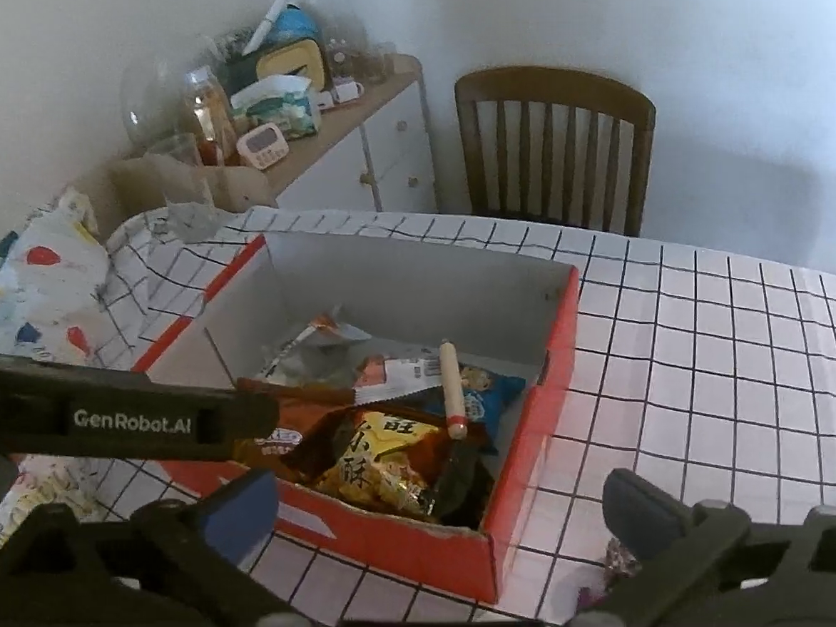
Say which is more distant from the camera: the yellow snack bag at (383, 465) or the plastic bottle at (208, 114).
The plastic bottle
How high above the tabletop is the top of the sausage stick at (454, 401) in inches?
2.4 inches
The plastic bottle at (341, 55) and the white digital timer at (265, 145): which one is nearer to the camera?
The white digital timer
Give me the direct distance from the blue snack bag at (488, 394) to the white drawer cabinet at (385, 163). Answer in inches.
29.3 inches
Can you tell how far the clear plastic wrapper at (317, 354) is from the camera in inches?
16.6 inches
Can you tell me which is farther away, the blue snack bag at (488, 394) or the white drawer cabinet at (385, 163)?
The white drawer cabinet
